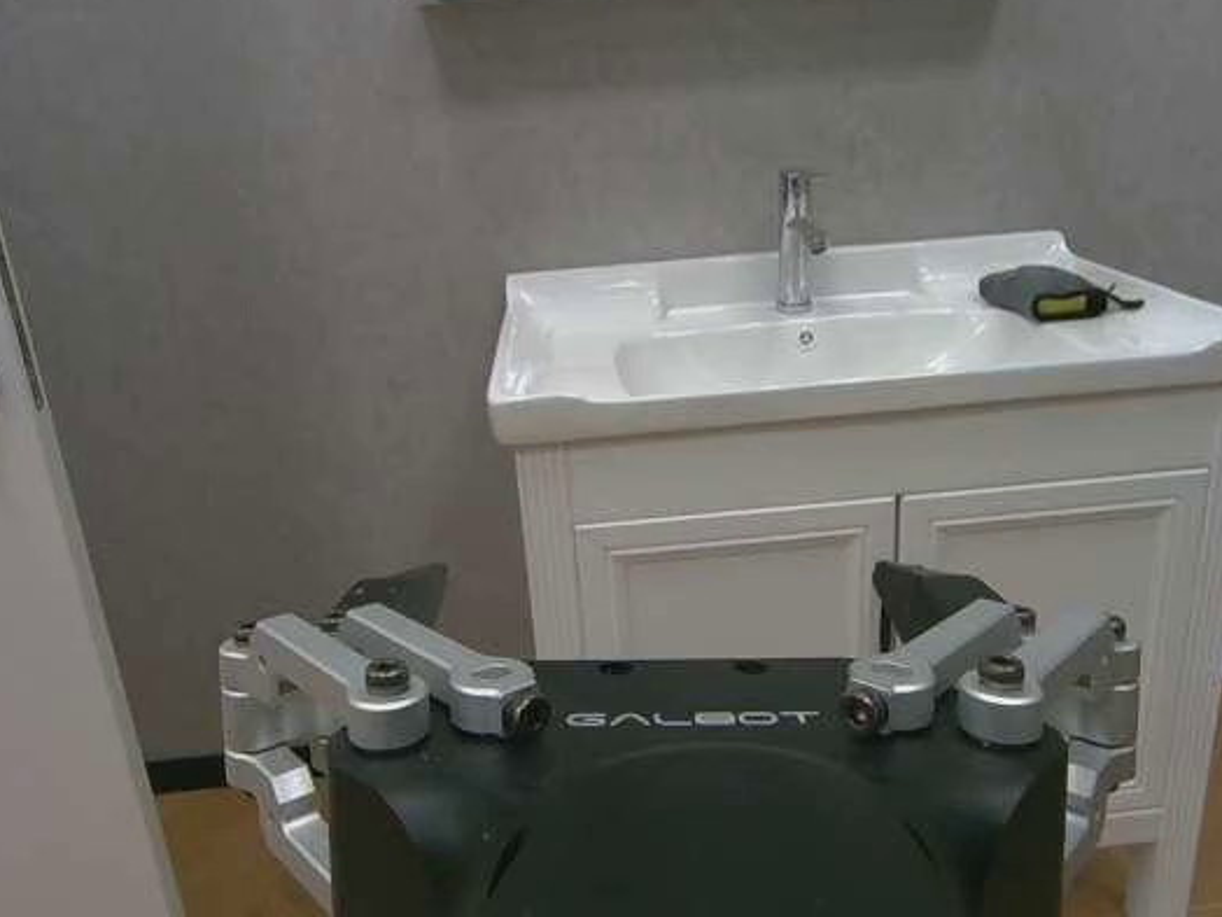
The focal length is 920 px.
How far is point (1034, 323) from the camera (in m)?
1.131
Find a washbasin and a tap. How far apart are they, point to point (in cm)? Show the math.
Washbasin: at (675, 344), depth ≈ 121.9 cm
Tap: at (801, 239), depth ≈ 122.4 cm
Offset in the image plane ≈ 22.0 cm
Depth offset = 122.4 - 121.9 = 0.5 cm
Straight-line distance = √(offset in the image plane² + depth offset²) = √(22.0² + 0.5²) = 22.0 cm
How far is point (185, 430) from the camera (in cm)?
135.3
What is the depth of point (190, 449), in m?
1.362
